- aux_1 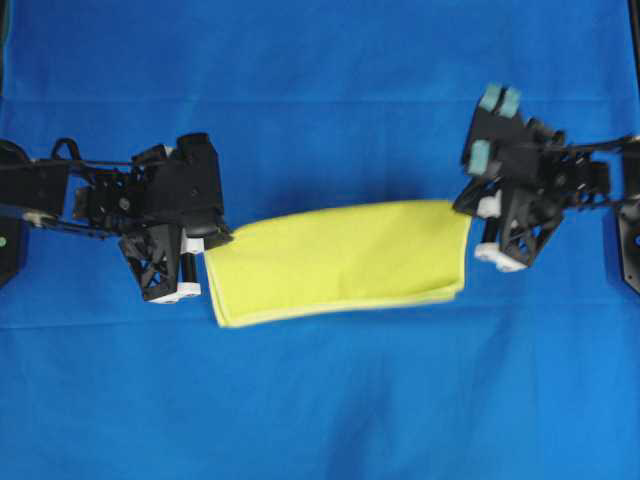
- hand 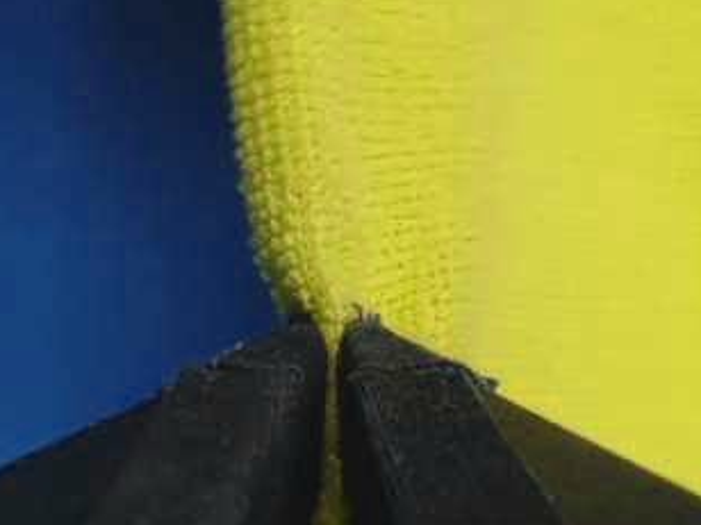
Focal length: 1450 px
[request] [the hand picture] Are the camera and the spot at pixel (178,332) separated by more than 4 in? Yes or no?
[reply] Yes
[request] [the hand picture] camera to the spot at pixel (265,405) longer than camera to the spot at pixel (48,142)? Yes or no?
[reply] No
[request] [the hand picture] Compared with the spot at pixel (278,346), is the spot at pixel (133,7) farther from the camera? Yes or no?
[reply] Yes
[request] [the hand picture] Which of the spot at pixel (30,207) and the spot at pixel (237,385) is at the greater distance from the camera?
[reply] The spot at pixel (30,207)
